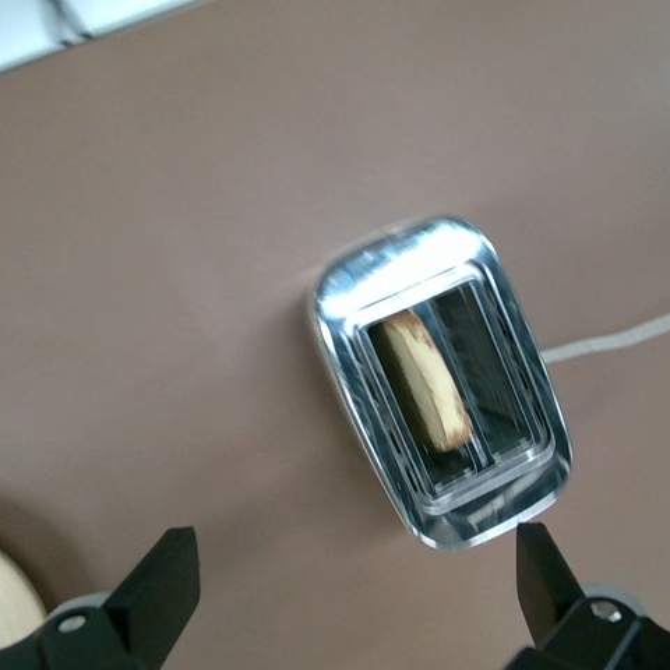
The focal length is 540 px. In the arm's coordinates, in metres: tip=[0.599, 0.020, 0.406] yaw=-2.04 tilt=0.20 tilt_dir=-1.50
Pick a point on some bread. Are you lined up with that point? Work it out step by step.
Bread: at (420, 377)
Spot straight below the gripper: (315, 389)
Offset right in the image: about 0.071 m
Offset up in the image: about 0.027 m
Image right, in the arm's axes = (cos(yaw), sin(yaw)) = (cos(-2.04), sin(-2.04)) = (-0.452, -0.892)
Image up, in the arm's axes = (-sin(yaw), cos(yaw)) = (0.892, -0.452)
Move = offset right * image right + offset up * image up = 0.071 * (-0.452, -0.892) + 0.027 * (0.892, -0.452) = (-0.008, -0.076) m
Target = tip + move = (0.599, 0.020) + (-0.008, -0.076) = (0.591, -0.056) m
Distance to move = sqrt((-0.008)^2 + (-0.076)^2) = 0.076 m
Lined up (within 0.02 m)? 0.076 >= 0.02, so no
